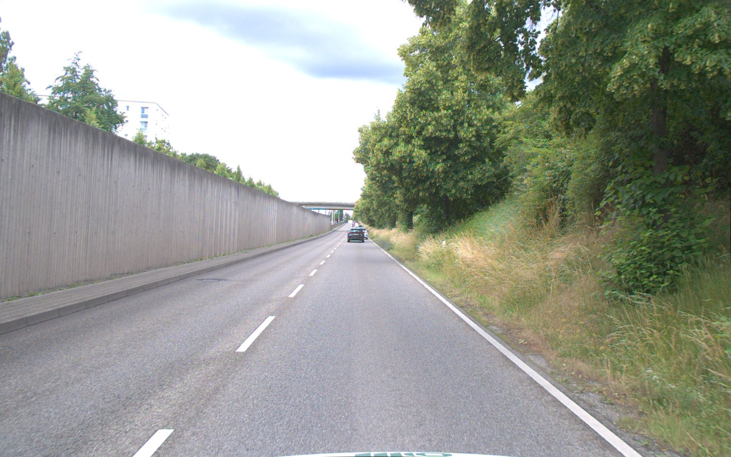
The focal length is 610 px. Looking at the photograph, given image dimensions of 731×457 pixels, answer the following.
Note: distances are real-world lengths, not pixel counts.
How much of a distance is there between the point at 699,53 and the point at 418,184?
20.8 metres

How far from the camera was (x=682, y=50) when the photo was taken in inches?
262

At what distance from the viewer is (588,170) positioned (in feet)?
41.9

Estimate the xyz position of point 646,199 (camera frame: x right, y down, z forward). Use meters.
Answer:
(3.93, -0.34, 8.79)

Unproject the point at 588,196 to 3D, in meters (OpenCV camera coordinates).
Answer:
(4.56, -0.57, 12.95)

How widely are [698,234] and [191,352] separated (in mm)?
6989

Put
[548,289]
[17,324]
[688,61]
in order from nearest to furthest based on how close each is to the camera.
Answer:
[688,61] < [17,324] < [548,289]

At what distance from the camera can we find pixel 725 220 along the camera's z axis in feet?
29.5

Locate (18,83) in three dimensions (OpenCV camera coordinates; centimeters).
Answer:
(-2676, -1019, 4657)

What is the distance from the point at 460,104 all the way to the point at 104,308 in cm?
1847

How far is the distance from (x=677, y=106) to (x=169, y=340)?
797cm

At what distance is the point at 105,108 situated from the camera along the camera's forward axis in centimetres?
6556

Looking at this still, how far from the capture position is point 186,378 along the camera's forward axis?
20.4 ft

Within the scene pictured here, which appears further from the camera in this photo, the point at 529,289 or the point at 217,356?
the point at 529,289

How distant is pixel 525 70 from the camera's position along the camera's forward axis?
9.16 metres

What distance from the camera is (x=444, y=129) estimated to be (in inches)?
1037

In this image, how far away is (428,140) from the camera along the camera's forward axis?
2715cm

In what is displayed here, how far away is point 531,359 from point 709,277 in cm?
230

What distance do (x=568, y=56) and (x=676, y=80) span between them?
1351 millimetres

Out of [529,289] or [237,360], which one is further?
[529,289]

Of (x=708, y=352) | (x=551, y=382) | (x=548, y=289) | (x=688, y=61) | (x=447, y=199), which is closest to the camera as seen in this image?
(x=708, y=352)

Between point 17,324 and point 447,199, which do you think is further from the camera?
point 447,199

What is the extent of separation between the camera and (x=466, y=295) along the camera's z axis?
14.0 m
